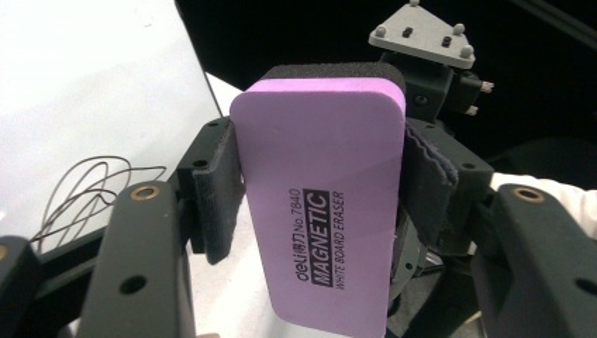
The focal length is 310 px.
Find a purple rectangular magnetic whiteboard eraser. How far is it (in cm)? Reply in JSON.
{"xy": [320, 124], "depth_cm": 8.6}
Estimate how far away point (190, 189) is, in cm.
7.6
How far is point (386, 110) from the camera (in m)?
0.080
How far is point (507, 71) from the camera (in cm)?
70.1
